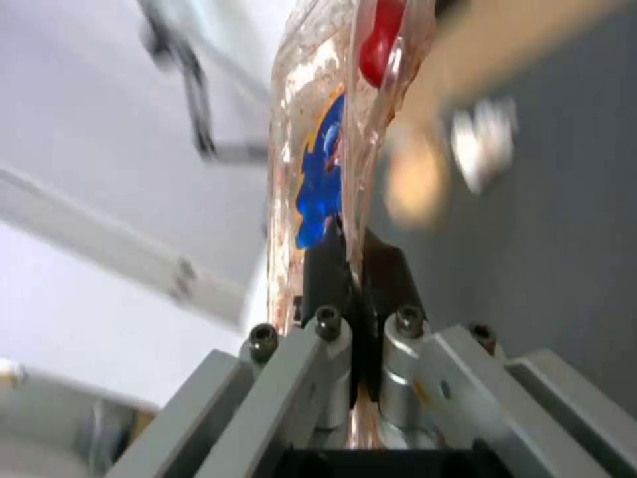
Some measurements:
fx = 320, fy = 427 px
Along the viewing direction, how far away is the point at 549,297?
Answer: 25 cm
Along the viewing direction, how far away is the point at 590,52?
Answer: 28 cm
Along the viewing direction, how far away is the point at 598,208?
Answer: 24 cm
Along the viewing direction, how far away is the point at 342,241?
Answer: 12 cm
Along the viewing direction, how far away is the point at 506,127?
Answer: 31 cm
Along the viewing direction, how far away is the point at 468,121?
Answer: 33 cm
